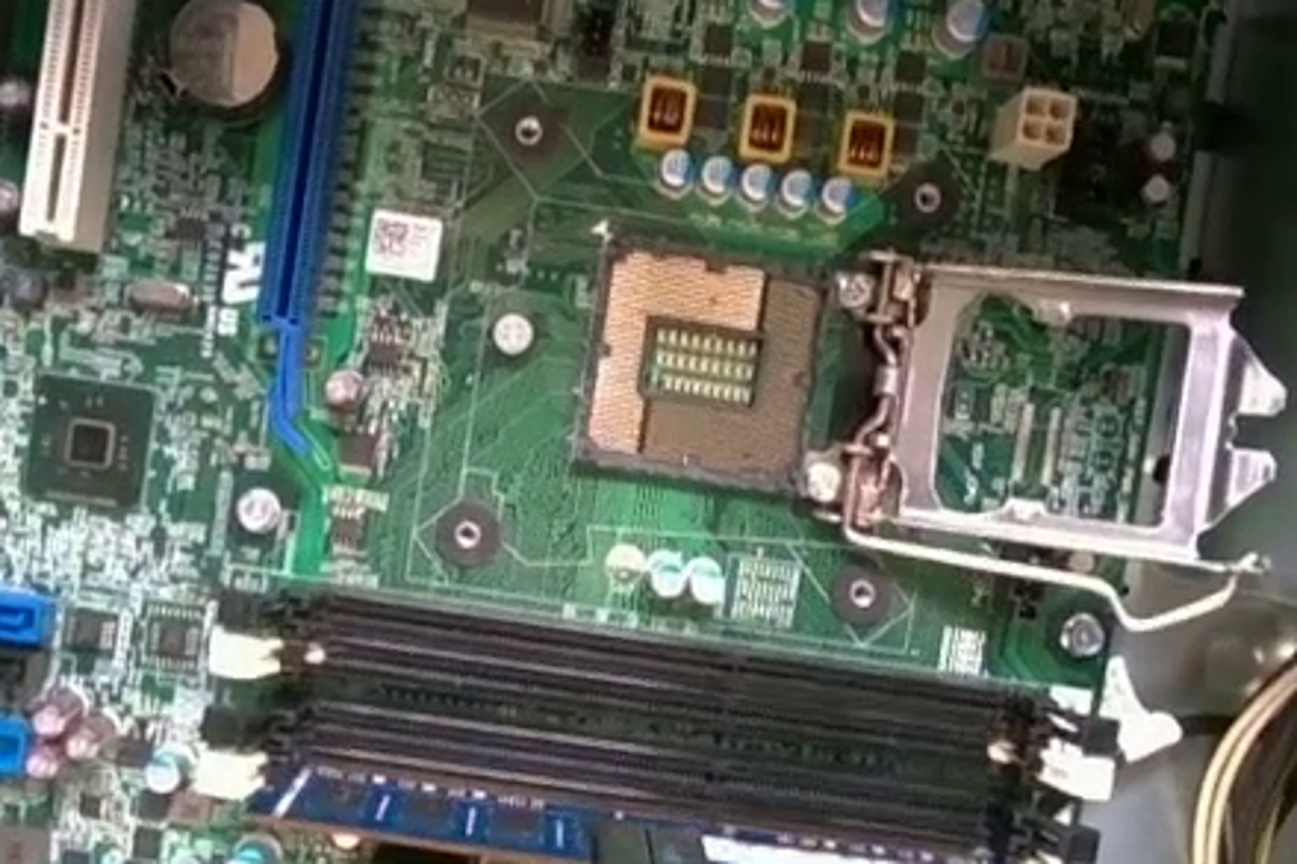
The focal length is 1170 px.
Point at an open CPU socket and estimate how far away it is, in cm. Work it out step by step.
Position in the image: (697, 358)
Edge pixels: (684, 480), (717, 261)
Apparent span = sqrt((717 - 684)**2 + (480 - 261)**2) = 221 px
Real span ~ 4.1 cm
Depth = focal length * real span / apparent span = 1170 * 4.1 / 221 = 21.7 cm
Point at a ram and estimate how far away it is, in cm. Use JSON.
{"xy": [417, 821], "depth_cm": 19.7}
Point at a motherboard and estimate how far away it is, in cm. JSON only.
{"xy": [476, 417], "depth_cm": 21.6}
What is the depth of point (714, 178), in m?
0.208
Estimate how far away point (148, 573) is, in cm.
21.6
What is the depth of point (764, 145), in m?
0.211
